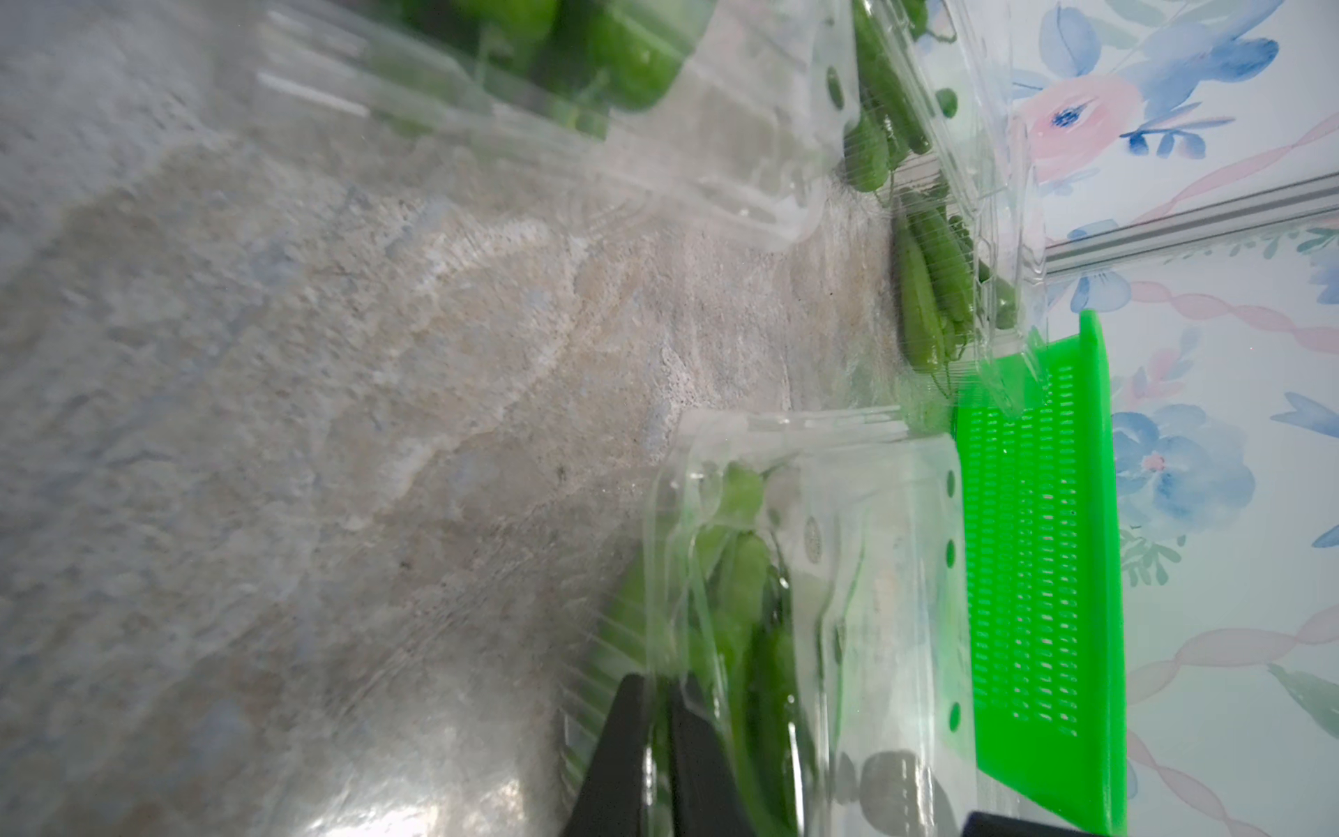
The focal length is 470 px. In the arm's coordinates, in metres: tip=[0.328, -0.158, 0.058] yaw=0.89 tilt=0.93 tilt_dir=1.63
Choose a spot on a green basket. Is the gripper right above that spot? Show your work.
Green basket: pixel (1039, 463)
Where the gripper would land: (546, 640)
Error right in the picture ≈ 0.378 m
Error up in the picture ≈ 0.049 m
Picture right, in the arm's axes = (cos(yaw), sin(yaw)) = (cos(0.89), sin(0.89)) = (0.629, 0.777)
Picture up, in the arm's axes = (-sin(yaw), cos(yaw)) = (-0.777, 0.629)
Move = error right × picture right + error up × picture up = 0.378 × (0.629, 0.777) + 0.049 × (-0.777, 0.629) = (0.200, 0.325) m
Target = tip + move = (0.328, -0.158) + (0.200, 0.325) = (0.528, 0.167) m
Distance to move = √(0.200² + 0.325²) = 0.382 m
Lined up (within 0.02 m)? 0.382 ≥ 0.02, so no
